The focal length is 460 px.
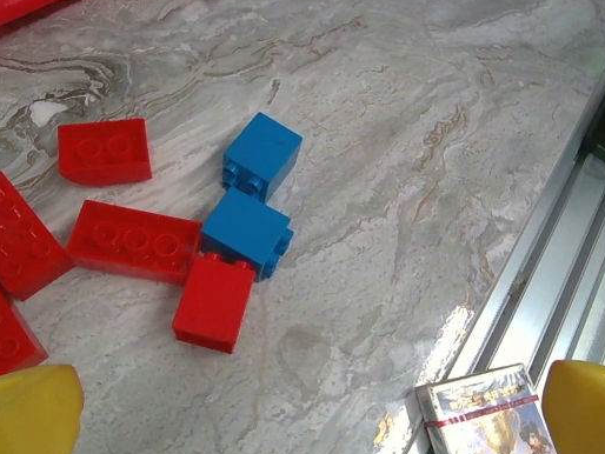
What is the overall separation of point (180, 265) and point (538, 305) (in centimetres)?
22.4

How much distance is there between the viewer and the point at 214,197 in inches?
11.22

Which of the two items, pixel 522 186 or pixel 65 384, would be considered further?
pixel 522 186

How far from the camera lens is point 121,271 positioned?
9.80 inches

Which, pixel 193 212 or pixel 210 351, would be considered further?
pixel 193 212

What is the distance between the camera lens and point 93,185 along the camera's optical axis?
0.885ft

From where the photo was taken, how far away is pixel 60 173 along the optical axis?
0.25 m

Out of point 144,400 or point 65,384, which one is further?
point 144,400

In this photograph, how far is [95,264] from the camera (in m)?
0.24

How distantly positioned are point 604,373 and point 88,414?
0.735 ft

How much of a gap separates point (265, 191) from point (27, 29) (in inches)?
8.13

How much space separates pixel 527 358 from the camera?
28.0 centimetres

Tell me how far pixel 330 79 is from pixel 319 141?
0.06 m

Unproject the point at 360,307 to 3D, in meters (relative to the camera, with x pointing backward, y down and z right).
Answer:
(-0.273, 0.047, 0.034)

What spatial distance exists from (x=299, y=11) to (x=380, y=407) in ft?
0.97

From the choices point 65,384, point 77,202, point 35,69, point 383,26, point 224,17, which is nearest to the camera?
point 65,384

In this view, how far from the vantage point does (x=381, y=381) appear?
0.847 feet

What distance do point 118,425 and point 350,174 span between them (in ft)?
0.65

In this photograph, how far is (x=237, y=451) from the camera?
232 millimetres

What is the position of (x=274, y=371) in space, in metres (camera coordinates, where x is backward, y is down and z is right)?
(-0.250, 0.078, -0.015)

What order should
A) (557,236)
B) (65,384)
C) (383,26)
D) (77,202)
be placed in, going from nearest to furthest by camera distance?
(65,384) → (77,202) → (557,236) → (383,26)

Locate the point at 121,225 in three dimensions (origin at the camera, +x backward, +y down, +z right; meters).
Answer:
(-0.247, -0.001, -0.097)

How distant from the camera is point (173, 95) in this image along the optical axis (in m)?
0.31
